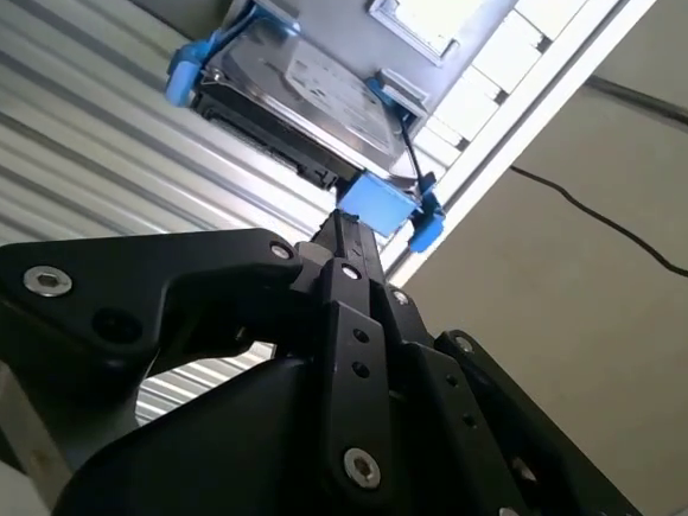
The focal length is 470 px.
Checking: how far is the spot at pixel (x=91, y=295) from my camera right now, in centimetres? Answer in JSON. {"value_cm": 6.9}
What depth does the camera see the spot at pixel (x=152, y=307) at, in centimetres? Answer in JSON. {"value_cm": 7.3}
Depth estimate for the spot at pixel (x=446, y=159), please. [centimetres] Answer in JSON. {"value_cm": 34.5}
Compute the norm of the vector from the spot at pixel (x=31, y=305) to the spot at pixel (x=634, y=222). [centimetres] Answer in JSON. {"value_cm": 150.8}
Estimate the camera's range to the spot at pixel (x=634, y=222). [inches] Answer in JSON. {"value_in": 51.5}
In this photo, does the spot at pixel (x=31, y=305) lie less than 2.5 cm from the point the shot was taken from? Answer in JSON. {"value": false}
